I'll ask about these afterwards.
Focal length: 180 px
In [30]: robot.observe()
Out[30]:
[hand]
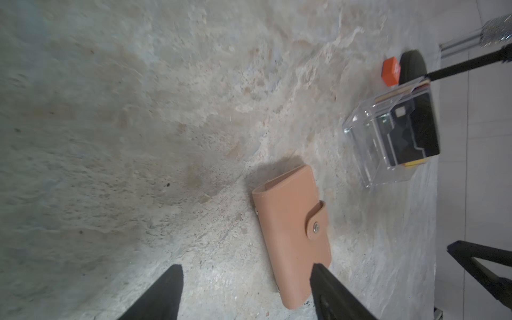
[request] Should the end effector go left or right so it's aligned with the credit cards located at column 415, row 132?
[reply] Right.
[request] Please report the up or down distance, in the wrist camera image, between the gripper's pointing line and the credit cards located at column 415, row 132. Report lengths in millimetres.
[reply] Up 22 millimeters.
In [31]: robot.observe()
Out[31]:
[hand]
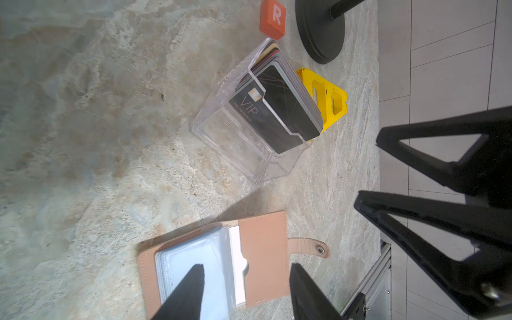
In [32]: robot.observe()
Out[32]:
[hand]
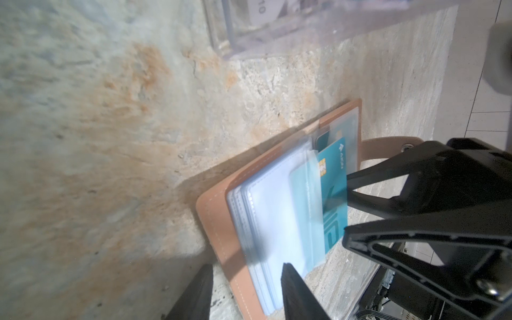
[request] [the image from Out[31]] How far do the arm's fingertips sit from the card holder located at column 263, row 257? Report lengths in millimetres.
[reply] 135 millimeters.
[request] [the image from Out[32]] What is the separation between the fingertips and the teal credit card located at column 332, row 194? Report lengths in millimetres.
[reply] 89 millimeters.
